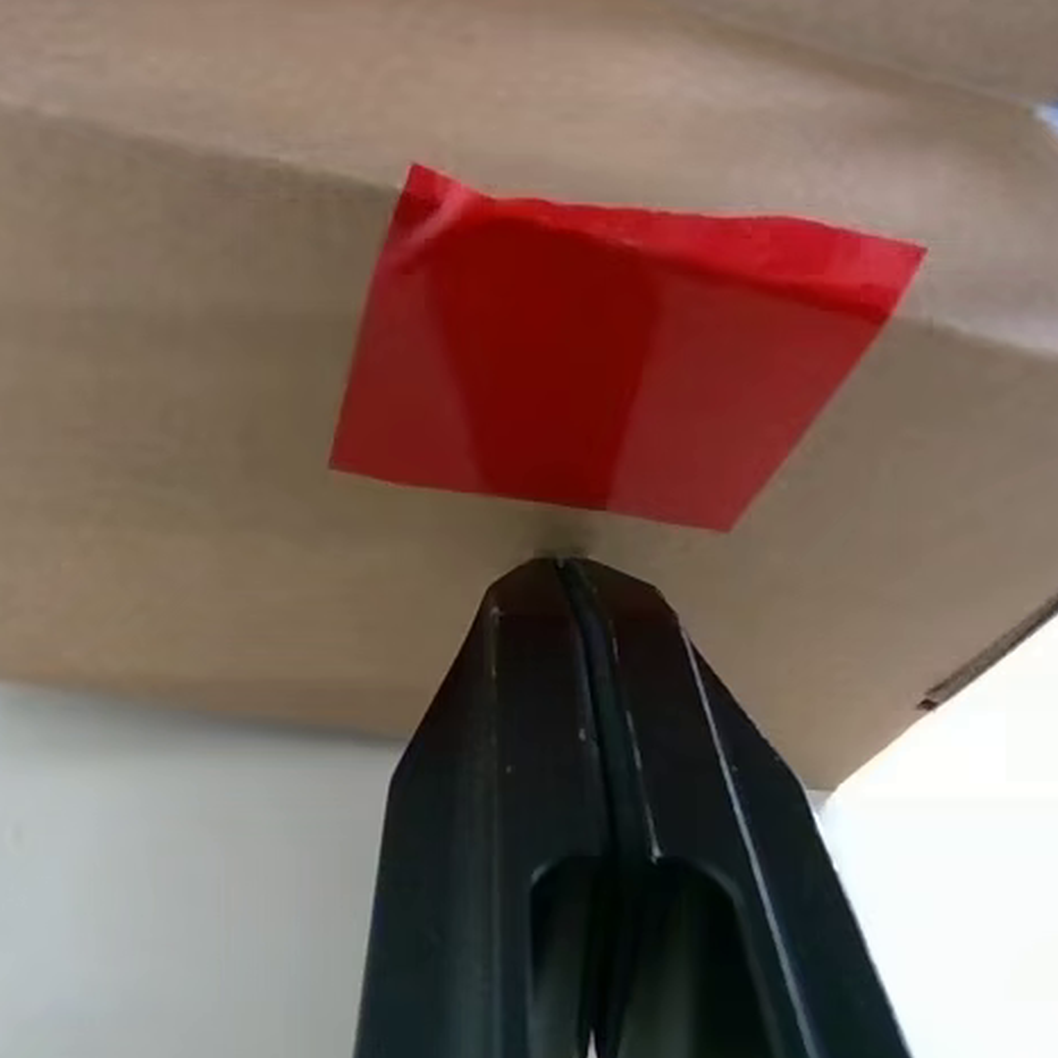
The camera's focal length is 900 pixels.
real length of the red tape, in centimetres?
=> Approximately 4.0 cm.
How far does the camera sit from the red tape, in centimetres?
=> Maybe 7.3 cm.
